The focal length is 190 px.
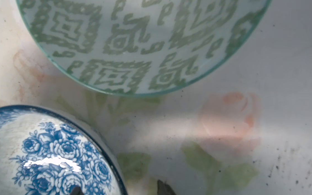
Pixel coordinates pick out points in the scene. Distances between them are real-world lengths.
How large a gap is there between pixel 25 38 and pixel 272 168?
211 millimetres

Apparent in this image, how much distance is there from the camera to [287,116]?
0.497ft

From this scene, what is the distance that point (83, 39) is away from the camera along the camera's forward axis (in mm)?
111

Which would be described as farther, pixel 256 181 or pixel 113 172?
pixel 256 181

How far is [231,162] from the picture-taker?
15.6cm

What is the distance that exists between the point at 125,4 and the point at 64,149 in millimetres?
114

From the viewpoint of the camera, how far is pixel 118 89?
0.296 ft

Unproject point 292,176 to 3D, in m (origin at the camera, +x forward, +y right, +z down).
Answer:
(0.158, 0.093, 0.051)

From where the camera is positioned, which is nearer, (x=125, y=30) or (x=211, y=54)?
(x=211, y=54)

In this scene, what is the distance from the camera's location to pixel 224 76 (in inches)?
5.73

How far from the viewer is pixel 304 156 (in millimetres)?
156

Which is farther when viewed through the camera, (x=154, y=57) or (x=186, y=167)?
(x=186, y=167)

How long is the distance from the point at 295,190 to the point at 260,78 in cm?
7.9

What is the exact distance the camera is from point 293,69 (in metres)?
0.15

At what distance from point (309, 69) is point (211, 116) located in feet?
0.22

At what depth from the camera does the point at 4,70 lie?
0.458 ft

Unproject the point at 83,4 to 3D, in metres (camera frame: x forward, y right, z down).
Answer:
(0.116, -0.049, -0.059)
